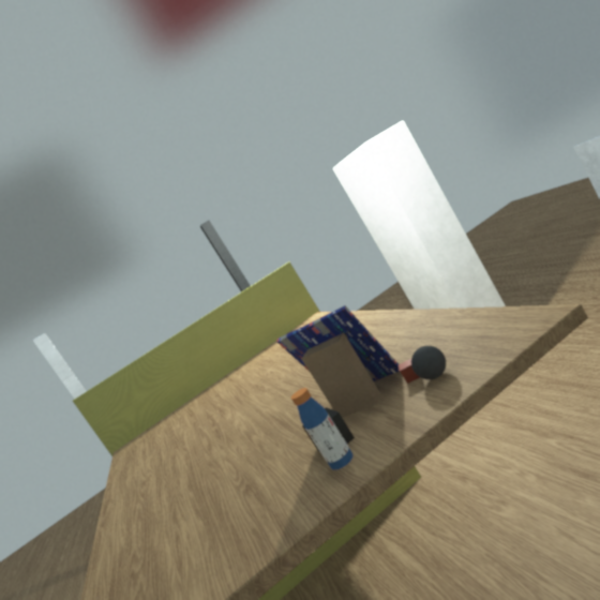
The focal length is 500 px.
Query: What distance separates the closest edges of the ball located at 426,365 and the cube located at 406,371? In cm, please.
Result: ~0.9 cm.
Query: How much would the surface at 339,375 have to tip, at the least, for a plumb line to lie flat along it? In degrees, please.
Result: ~0°.
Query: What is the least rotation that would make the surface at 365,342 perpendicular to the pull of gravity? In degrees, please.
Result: ~64°.
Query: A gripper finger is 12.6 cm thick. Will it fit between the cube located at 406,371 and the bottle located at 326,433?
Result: Yes.
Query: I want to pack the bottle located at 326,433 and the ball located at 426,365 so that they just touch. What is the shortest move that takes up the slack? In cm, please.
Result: ~18.2 cm.
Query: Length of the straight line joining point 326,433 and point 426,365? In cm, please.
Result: ~21.9 cm.
